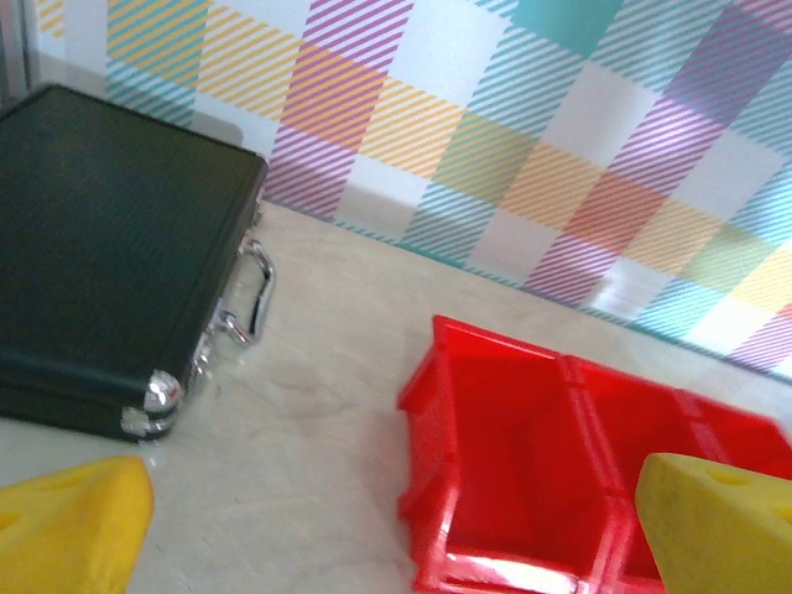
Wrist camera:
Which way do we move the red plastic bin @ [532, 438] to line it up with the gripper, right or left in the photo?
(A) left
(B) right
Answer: A
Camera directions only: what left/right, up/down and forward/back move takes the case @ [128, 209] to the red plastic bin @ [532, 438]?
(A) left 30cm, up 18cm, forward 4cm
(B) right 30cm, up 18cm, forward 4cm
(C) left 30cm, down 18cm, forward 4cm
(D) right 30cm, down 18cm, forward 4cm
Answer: D
